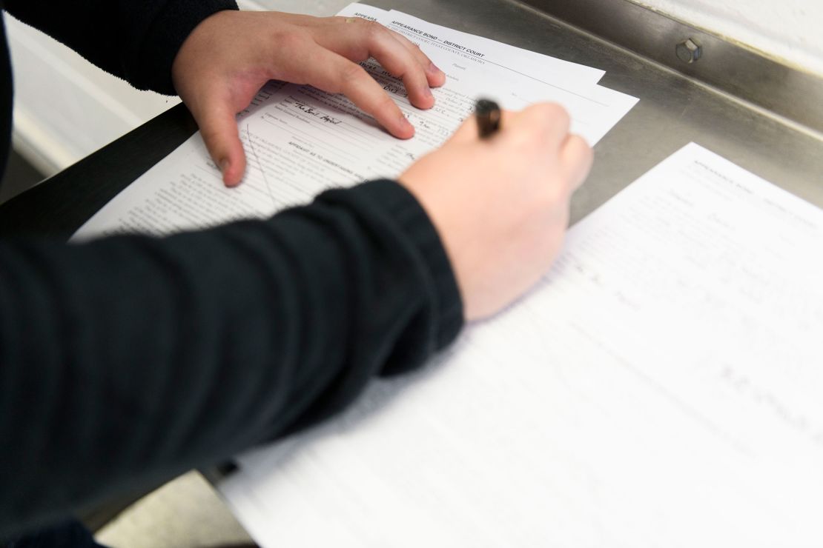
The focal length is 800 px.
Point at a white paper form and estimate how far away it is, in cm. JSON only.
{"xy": [330, 146], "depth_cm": 44.2}
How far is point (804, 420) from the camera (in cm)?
34.0
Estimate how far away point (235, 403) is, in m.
0.304
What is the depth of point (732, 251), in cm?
39.2
